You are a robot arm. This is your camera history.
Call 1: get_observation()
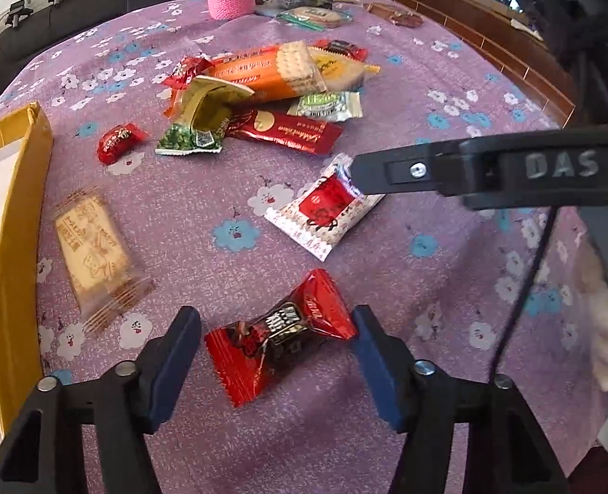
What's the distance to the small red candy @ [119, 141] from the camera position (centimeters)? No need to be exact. Approximately 16 cm.
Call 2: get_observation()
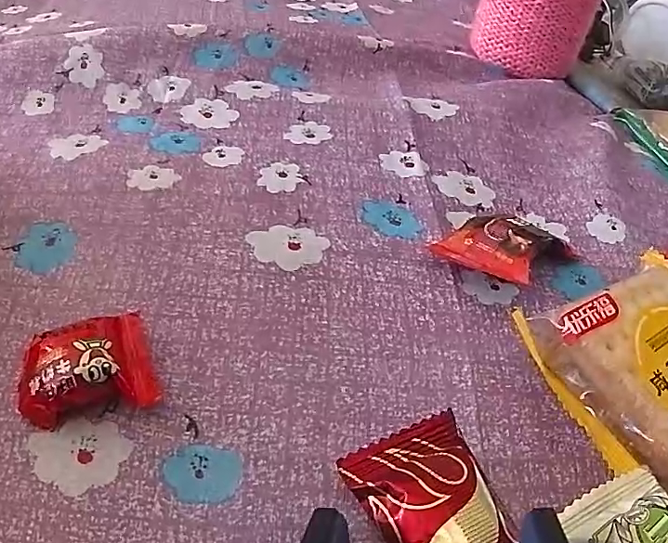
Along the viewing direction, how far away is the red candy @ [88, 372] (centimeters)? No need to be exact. Approximately 13 cm.
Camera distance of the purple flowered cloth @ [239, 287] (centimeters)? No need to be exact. Approximately 18 cm.
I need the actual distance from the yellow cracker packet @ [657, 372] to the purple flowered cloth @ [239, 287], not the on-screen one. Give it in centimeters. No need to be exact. Approximately 13 cm.
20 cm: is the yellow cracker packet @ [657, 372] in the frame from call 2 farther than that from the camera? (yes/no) No.
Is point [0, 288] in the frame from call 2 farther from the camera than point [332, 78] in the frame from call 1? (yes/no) No.
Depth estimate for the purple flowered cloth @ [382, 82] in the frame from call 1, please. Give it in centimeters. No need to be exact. Approximately 26 cm.
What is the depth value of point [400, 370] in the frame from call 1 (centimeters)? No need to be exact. Approximately 8 cm.
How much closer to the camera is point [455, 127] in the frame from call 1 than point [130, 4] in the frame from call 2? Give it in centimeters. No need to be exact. 16 cm.
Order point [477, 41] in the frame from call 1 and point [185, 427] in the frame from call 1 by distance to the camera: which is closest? Point [185, 427] in the frame from call 1.
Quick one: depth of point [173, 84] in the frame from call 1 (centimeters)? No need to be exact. Approximately 18 cm.
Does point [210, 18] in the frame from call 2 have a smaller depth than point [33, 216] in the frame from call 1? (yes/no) No.
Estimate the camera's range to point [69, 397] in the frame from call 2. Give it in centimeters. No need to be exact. Approximately 13 cm.
